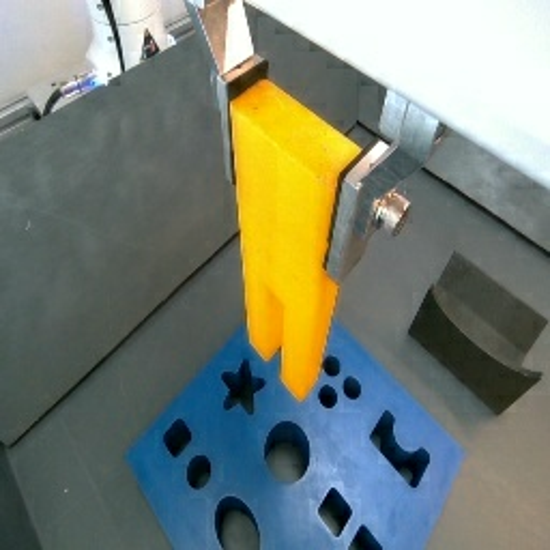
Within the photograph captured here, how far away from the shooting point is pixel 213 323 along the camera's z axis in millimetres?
431

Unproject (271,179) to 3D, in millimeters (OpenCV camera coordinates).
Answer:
(1, -30, 136)

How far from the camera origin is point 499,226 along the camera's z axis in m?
0.515

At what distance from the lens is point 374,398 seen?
0.334 metres

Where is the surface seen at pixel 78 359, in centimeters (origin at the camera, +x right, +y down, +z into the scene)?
(-22.0, 7.2, 38.7)

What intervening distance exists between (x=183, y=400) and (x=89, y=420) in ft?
0.416

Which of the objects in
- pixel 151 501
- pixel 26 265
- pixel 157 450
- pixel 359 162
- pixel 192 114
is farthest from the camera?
pixel 192 114

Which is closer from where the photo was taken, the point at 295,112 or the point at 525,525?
the point at 295,112

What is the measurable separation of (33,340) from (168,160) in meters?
0.222

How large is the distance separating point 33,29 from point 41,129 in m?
0.493

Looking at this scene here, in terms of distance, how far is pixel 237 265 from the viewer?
1.562ft

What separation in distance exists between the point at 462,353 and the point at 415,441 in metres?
0.111

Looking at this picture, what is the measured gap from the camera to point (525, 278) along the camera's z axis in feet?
1.536

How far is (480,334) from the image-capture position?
422mm

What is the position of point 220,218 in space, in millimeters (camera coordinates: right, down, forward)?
(-69, -64, 483)

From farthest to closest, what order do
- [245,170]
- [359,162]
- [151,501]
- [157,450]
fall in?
1. [157,450]
2. [151,501]
3. [245,170]
4. [359,162]

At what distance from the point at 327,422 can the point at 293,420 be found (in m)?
0.033

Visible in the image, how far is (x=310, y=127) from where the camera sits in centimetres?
12.8

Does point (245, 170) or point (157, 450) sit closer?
point (245, 170)

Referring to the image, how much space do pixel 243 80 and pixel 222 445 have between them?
25.2 cm

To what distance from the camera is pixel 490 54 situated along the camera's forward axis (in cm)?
6.1

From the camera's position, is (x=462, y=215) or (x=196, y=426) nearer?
(x=196, y=426)

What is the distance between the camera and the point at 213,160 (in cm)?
47.2
